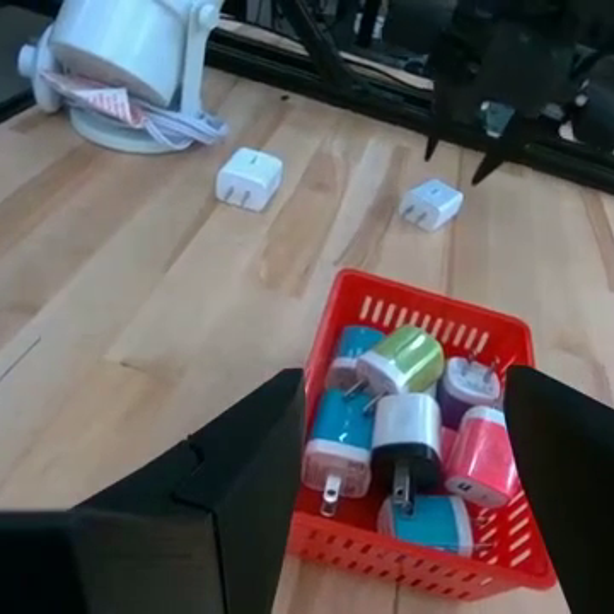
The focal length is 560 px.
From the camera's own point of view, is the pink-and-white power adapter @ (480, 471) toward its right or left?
Right.
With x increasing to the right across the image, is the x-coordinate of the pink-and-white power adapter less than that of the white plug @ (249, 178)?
No.
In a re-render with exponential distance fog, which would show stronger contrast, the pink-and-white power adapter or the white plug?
The pink-and-white power adapter.
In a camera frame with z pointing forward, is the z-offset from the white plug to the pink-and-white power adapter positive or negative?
Negative.
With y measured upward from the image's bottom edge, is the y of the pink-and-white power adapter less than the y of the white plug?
Yes.
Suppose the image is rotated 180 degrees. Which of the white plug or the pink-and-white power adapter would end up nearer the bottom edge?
The white plug.
